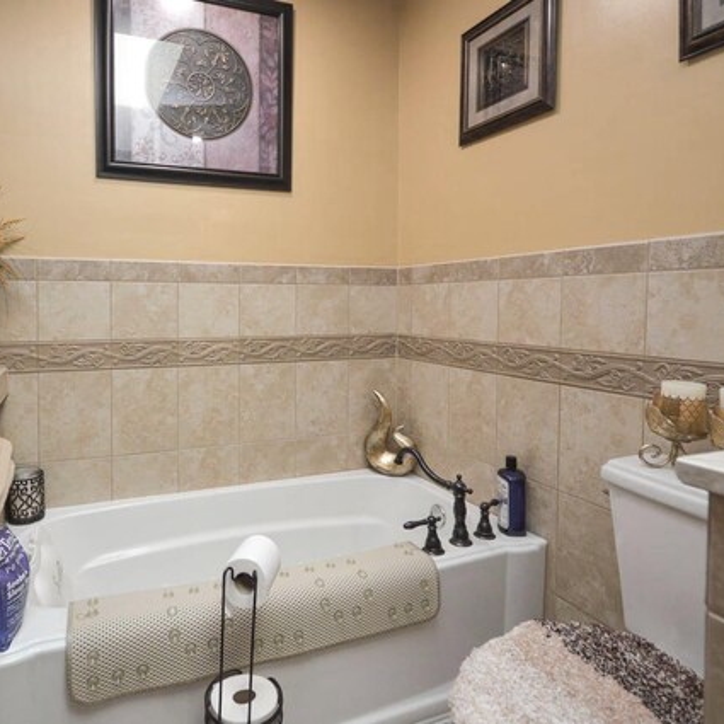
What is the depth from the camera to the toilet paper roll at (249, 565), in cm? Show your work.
Edge pixels: (267, 536), (234, 607)
Real size across the view: about 17.7 cm
Size in pixels = sqrt((267 - 234)^2 + (607 - 536)^2) = 78 px
Focal length: about 550 px
Depth = focal length * real size / size in pixels = 550 * 17.7 / 78 = 124.8 cm
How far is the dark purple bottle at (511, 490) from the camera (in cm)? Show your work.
Edge pixels: (511, 454), (511, 536)
Real size across the view: about 25.9 cm
Size in pixels = 536 - 454 = 82 px
Depth = focal length * real size / size in pixels = 550 * 25.9 / 82 = 173.7 cm
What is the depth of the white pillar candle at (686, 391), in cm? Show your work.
Edge pixels: (659, 388), (707, 391)
Real size across the view: about 10.2 cm
Size in pixels = sqrt((707 - 659)^2 + (391 - 388)^2) = 48 px
Depth = focal length * real size / size in pixels = 550 * 10.2 / 48 = 116.9 cm
